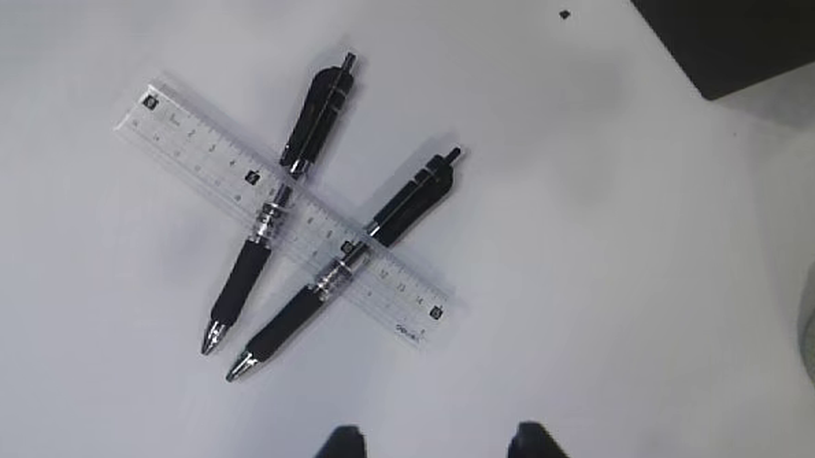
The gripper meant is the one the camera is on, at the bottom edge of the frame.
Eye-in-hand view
What's the sideways correction so the jaws line up with the ruler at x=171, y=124 in cm? Answer in JSON. Count left as positive.
Answer: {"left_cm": 11.0}
The pen at x=430, y=184 within 30 centimetres of the fingers' ends? Answer in JSON.
Answer: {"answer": true}
Up or down in the image to point at the ruler? Answer in JSON.
Answer: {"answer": "up"}
